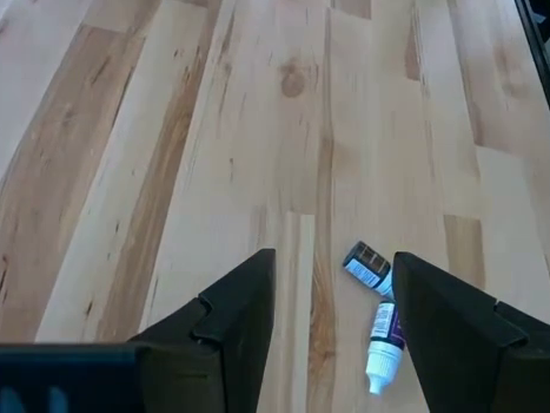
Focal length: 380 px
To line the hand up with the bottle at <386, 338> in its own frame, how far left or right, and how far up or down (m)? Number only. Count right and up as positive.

+0.034, -0.084

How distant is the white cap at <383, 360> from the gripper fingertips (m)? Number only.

0.119

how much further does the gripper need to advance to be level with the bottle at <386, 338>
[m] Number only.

0.074

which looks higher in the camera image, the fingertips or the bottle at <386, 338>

the fingertips

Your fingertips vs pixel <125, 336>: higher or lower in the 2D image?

higher

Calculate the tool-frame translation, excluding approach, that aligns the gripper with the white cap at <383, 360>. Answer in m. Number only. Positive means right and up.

+0.031, -0.093

